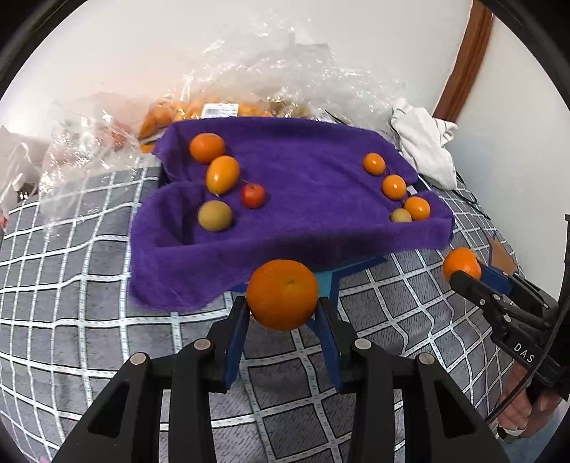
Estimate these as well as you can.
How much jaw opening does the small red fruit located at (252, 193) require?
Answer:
22 millimetres
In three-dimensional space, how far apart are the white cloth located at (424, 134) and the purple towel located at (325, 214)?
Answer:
303 millimetres
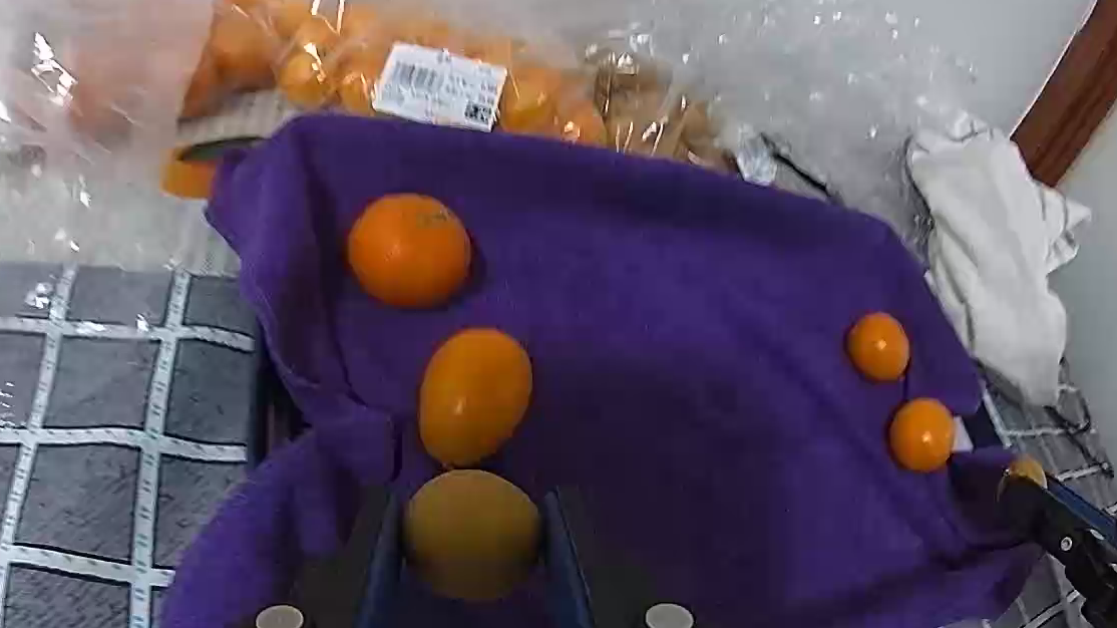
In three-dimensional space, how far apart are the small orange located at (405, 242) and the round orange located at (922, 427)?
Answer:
233 millimetres
